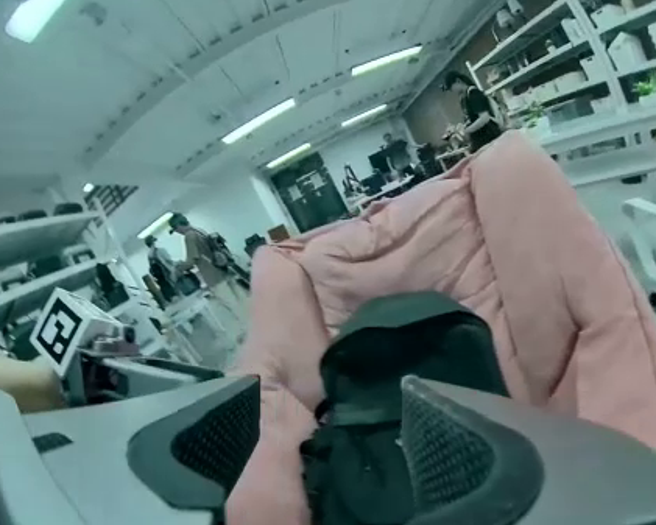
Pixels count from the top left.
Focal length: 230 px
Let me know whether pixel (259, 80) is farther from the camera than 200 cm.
yes
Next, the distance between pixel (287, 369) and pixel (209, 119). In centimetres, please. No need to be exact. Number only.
399
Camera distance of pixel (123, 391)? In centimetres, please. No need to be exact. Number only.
16
